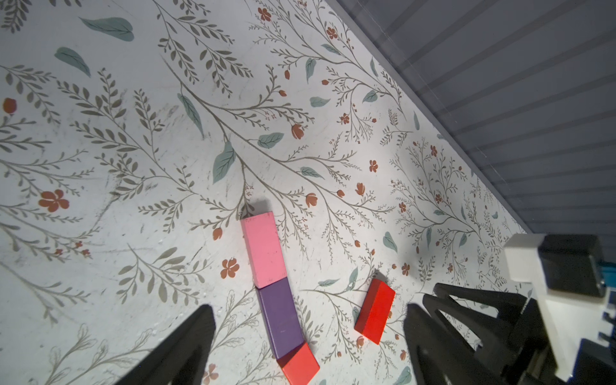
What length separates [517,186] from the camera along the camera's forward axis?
1.531 ft

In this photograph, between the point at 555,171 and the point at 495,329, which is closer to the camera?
the point at 495,329

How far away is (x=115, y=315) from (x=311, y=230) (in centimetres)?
16.9

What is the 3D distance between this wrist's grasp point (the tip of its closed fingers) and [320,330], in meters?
0.16

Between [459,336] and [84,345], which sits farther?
[459,336]

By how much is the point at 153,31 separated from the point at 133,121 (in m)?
0.08

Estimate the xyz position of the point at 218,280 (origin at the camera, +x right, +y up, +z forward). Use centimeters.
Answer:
(-7.8, -7.2, 18.8)

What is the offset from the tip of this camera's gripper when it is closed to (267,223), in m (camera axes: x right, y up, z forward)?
(-0.037, 0.023, 0.104)

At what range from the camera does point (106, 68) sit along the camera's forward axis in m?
0.17

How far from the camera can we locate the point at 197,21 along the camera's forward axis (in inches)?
8.10

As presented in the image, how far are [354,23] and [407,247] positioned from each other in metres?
0.32

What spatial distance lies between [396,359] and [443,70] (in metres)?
0.40

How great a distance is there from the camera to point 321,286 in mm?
235

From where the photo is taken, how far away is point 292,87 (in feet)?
0.81

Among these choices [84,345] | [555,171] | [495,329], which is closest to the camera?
[84,345]

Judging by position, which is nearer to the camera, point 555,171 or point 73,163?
point 73,163

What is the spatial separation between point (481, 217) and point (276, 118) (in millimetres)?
426

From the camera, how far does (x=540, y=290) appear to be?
139mm

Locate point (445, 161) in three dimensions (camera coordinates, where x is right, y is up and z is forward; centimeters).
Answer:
(24.2, 5.1, 37.8)

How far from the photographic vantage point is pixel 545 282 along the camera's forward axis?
0.450 ft

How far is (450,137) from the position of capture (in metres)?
0.42

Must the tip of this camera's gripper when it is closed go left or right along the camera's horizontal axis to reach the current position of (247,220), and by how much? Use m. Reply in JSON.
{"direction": "left", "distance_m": 0.053}

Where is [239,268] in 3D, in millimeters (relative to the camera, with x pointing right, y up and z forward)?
(-62, -65, 197)

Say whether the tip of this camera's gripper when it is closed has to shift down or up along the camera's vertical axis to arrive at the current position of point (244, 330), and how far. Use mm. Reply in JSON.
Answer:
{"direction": "down", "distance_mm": 66}

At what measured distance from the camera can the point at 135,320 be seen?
0.520 feet

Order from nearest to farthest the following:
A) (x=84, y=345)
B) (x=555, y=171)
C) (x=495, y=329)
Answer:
(x=84, y=345)
(x=495, y=329)
(x=555, y=171)
